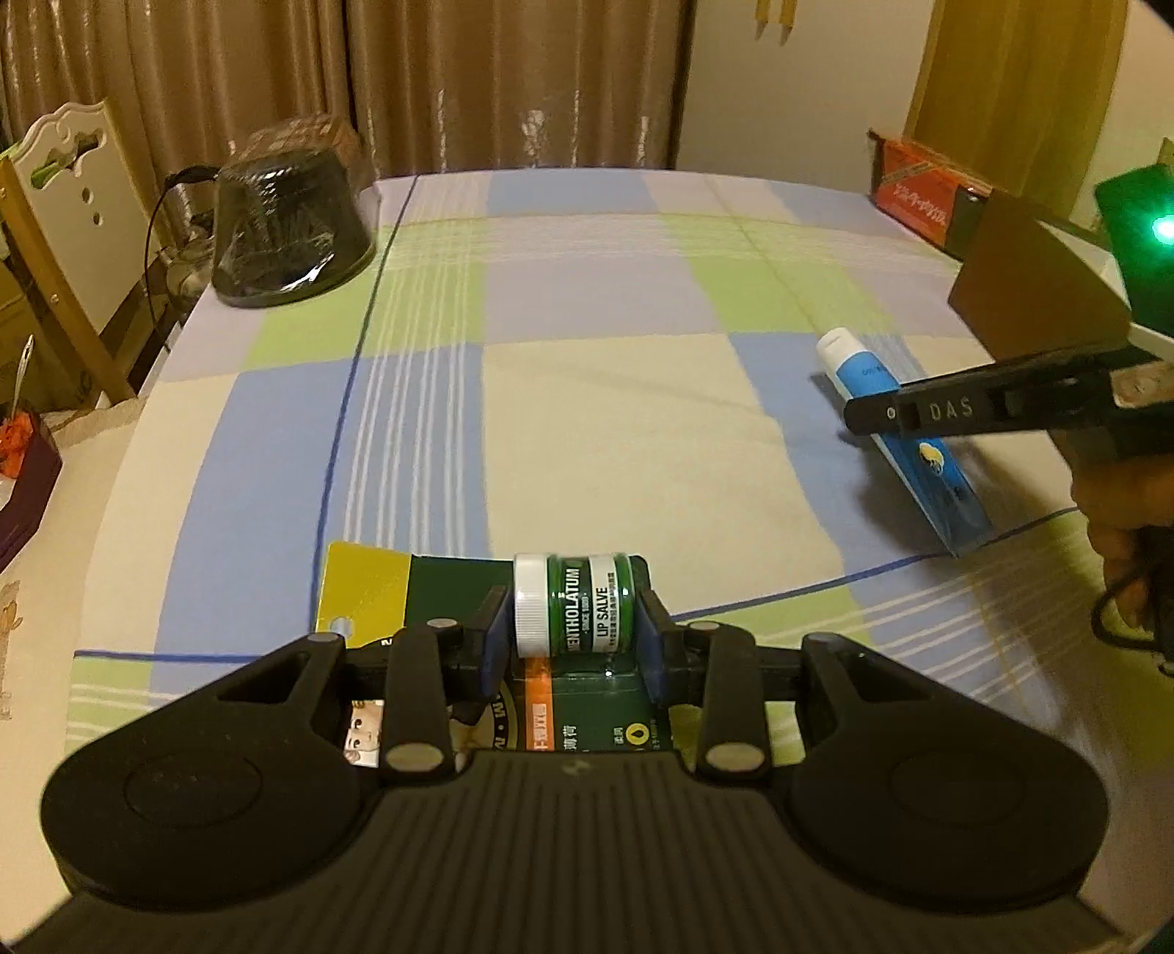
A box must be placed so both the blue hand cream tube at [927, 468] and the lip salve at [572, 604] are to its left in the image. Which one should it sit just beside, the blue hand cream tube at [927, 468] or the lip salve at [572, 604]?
the blue hand cream tube
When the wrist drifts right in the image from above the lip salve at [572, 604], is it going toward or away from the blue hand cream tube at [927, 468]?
toward
